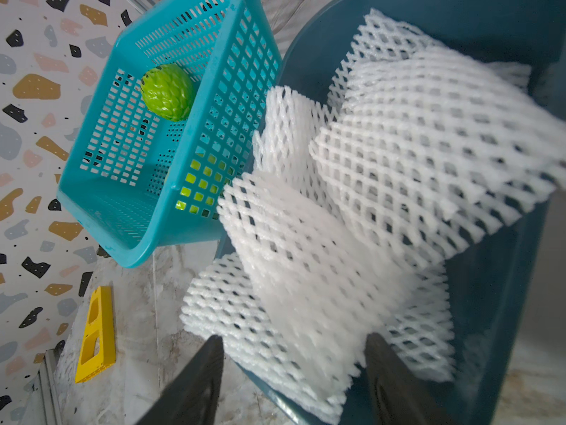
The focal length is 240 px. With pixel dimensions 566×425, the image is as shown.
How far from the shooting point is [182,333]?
0.28 metres

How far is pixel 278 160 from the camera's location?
158 mm

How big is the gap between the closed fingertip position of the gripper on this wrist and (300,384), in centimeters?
3.0

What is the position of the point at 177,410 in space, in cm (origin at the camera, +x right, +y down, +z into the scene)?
(-2.7, 4.7, 6.2)

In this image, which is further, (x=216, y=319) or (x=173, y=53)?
(x=173, y=53)

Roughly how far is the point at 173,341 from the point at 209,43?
344 mm

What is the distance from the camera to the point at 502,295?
0.268 ft

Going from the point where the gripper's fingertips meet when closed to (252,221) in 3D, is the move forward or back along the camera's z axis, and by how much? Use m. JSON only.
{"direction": "forward", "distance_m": 0.025}

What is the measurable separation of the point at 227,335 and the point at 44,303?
2.025 ft

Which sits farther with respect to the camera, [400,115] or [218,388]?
[400,115]

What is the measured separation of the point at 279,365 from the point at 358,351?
40 millimetres

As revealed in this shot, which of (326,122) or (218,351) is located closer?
(218,351)

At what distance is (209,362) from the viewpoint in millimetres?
81

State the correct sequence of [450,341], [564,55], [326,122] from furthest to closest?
[326,122], [450,341], [564,55]

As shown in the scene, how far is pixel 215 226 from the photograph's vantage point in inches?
8.87

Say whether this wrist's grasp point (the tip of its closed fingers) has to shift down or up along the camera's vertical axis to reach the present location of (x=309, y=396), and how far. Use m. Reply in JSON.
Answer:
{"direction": "down", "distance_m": 0.029}

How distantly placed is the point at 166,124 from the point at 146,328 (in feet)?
1.04

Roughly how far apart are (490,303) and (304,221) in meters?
0.08

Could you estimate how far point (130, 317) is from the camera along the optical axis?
0.37 metres

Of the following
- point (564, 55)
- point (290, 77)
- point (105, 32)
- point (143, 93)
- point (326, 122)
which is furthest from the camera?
point (105, 32)

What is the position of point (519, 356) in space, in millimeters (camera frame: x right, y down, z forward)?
(123, 70, 118)

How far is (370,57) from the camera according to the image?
0.539 ft

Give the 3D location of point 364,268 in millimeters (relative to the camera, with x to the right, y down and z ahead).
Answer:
(39, 24, 111)

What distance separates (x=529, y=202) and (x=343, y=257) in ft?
0.22

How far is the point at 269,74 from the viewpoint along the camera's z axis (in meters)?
0.24

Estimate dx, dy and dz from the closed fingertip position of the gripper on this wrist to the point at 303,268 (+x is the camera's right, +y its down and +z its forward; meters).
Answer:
(0.004, -0.027, 0.012)

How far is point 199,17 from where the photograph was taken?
0.28 metres
